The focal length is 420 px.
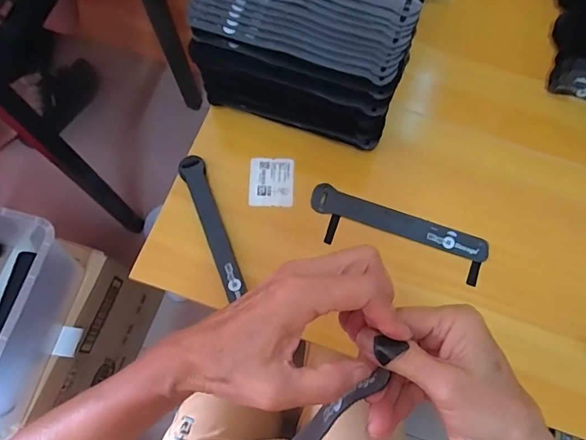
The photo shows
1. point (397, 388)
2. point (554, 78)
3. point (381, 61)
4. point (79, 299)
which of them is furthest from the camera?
point (79, 299)

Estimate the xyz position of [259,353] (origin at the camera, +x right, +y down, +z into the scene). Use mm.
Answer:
(-16, 67, 203)

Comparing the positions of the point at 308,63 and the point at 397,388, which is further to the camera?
the point at 308,63

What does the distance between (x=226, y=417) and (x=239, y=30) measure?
0.407 meters

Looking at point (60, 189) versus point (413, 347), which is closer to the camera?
point (413, 347)

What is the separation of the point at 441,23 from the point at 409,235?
405 millimetres

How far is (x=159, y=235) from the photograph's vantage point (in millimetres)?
463

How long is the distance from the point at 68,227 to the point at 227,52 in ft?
3.278

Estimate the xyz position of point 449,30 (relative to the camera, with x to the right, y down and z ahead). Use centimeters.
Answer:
(24.7, -29.0, 68.3)

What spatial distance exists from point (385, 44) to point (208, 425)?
1.442 feet

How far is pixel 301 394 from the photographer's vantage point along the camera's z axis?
0.195 meters

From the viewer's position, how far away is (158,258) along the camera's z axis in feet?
1.515

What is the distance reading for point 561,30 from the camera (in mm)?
535

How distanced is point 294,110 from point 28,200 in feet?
3.164

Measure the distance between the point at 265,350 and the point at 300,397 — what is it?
0.029m

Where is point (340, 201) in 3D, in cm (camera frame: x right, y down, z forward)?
(5.5, -1.8, 47.2)

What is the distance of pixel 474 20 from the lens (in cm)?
66.6

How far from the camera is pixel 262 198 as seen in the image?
47.7cm

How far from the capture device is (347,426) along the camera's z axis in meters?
0.450

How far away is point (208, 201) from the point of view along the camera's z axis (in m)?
0.462

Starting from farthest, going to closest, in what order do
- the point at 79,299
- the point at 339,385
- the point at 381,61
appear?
1. the point at 79,299
2. the point at 381,61
3. the point at 339,385

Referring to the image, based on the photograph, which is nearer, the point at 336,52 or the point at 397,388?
the point at 397,388

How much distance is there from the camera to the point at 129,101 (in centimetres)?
115.9
